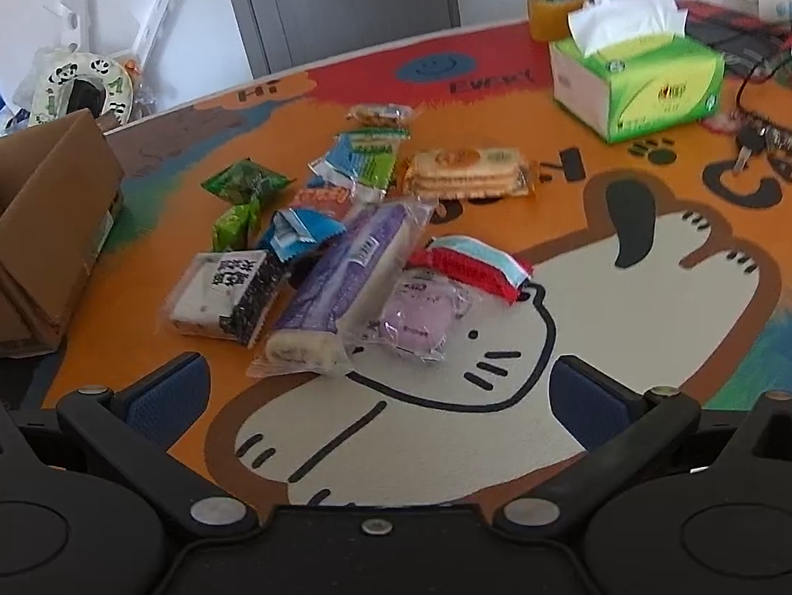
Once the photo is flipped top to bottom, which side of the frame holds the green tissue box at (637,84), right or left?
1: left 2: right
2
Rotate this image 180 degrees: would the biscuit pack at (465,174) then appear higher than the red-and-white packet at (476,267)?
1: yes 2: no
2
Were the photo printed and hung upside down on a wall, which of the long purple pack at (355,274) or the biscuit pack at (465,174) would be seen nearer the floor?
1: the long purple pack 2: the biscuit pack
2
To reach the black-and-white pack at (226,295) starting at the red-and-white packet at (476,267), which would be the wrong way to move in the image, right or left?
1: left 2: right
2
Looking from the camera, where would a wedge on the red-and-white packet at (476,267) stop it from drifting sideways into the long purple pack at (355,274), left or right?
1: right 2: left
2
